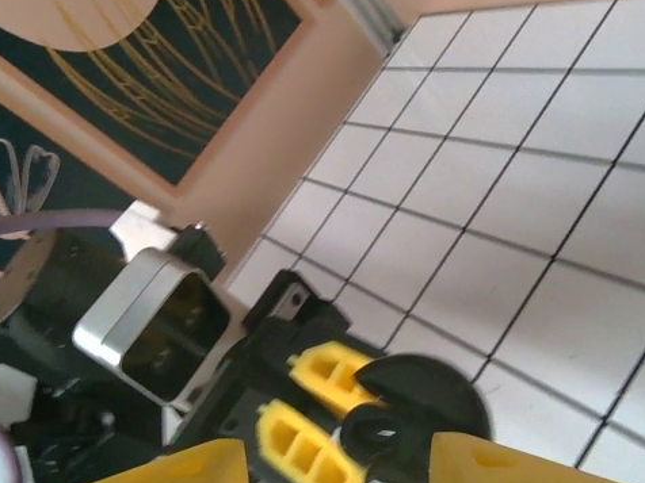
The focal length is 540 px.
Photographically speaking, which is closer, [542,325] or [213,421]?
[213,421]

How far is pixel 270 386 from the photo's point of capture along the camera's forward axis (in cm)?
20.9

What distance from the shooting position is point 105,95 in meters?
0.68

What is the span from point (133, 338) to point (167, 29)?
0.63m

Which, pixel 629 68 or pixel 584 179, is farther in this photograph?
pixel 629 68

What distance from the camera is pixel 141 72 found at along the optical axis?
27.29 inches

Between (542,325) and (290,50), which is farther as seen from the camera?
(290,50)

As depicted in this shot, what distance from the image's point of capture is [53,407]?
0.950ft

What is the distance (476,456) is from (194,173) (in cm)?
72.5

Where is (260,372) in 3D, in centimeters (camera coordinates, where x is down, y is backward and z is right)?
(5.3, -21.4, -2.5)

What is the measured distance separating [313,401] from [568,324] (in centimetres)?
27.7

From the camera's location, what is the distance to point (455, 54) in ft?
2.27

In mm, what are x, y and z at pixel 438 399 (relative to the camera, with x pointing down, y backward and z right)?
(45, -149, 33)

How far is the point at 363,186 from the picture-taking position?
668 millimetres

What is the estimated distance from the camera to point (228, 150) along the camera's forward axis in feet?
2.56

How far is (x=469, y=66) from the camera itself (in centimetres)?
66.2

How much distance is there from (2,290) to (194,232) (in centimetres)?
11.9
